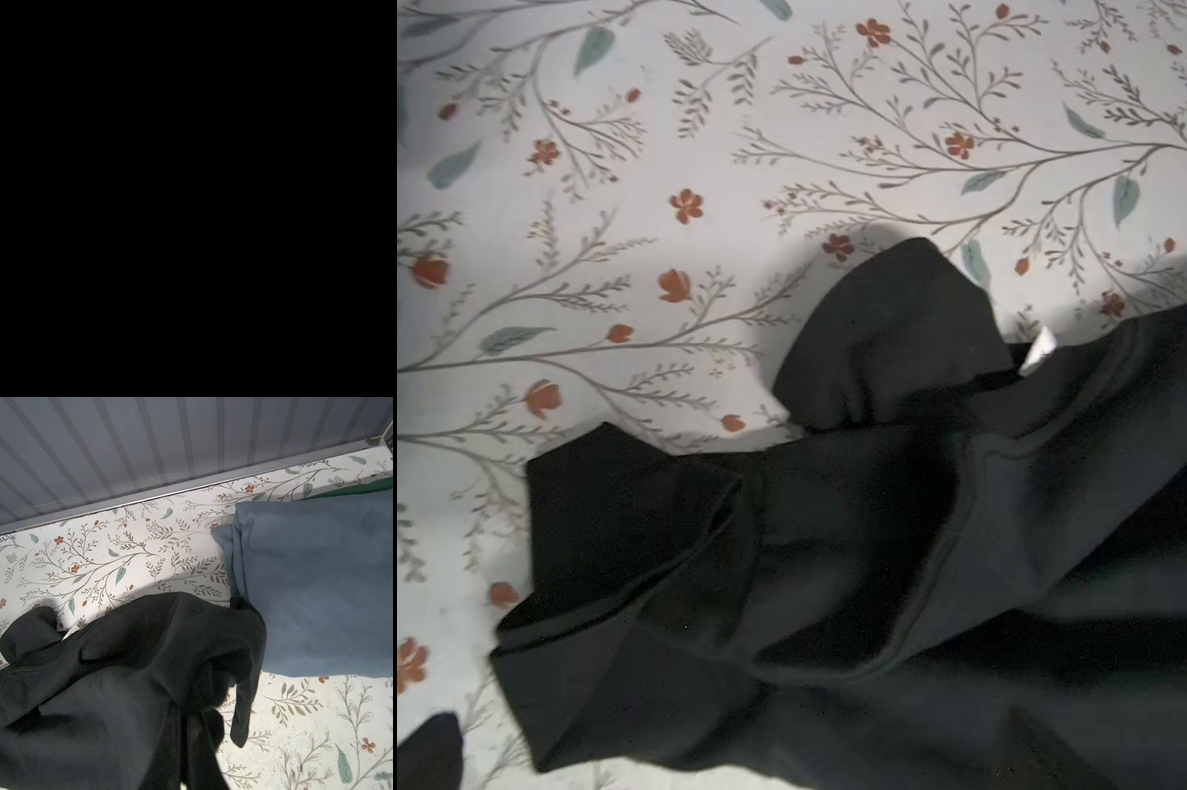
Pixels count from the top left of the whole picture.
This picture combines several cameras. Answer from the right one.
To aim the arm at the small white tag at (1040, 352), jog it 14 cm right and 1 cm up.
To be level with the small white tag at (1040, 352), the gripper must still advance 17 cm.
